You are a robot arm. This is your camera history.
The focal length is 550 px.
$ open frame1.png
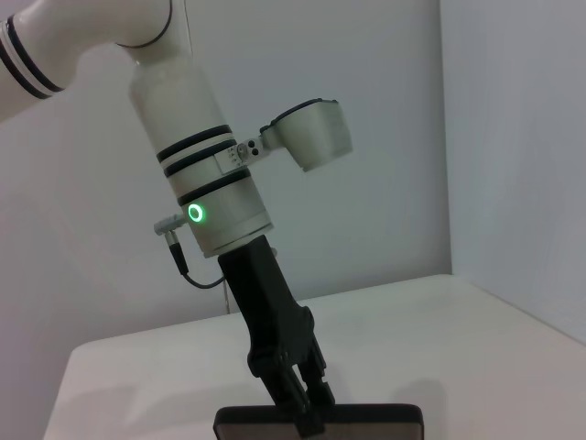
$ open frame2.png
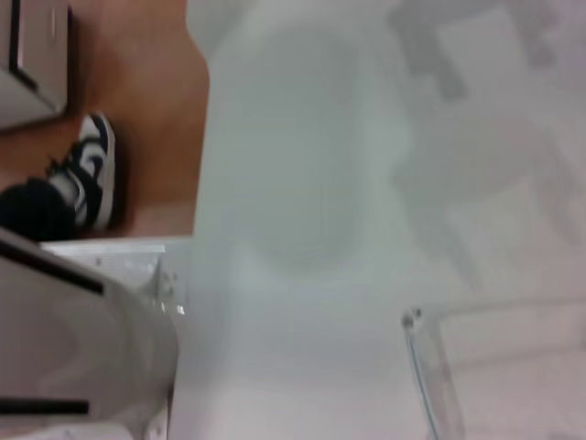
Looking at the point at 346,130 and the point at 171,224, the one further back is the point at 171,224.
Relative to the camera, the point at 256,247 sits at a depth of 13.3 inches.
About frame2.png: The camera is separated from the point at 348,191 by 13.3 inches.
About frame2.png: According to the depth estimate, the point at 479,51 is 13.9 inches from the camera.
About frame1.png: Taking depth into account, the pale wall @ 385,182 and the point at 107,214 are 16.0 inches apart.
